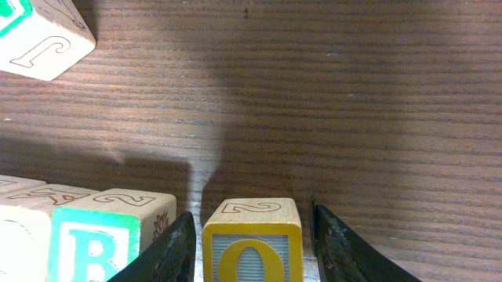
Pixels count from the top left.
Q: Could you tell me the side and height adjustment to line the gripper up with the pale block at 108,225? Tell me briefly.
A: 0.043 meters to the left and 0.014 meters up, roughly.
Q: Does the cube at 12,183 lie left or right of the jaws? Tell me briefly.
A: Left, I think.
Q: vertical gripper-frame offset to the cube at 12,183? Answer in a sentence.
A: It's 0.012 meters up.
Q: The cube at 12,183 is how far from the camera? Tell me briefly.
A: Roughly 0.104 meters.
